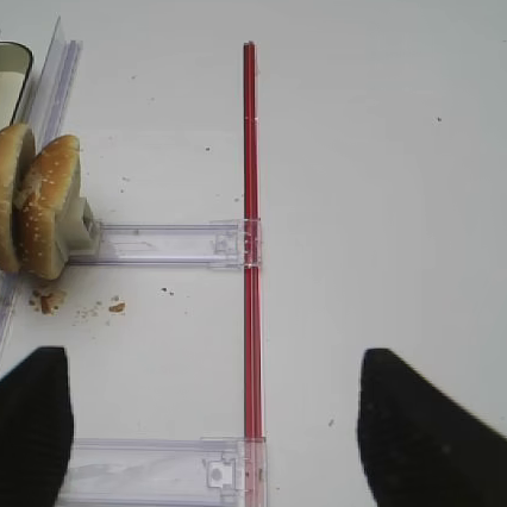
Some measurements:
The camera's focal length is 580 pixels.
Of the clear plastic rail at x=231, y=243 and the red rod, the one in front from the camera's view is the red rod.
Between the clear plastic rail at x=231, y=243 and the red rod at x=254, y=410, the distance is 5 inches.
